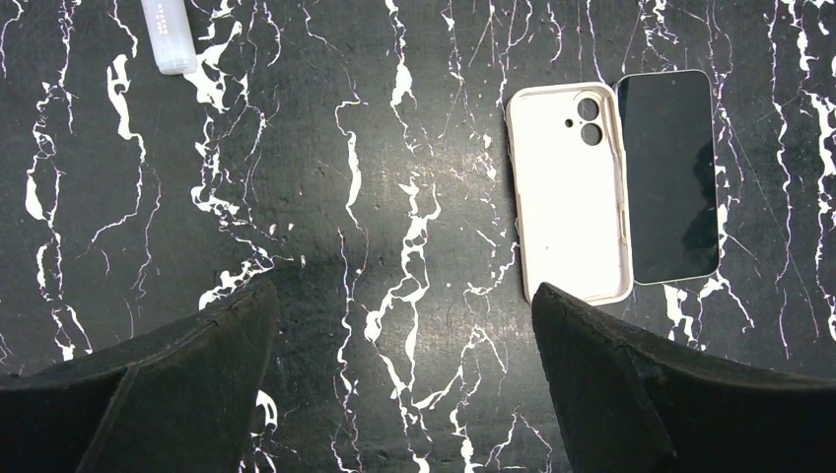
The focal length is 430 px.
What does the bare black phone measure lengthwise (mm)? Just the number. 147
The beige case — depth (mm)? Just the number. 293
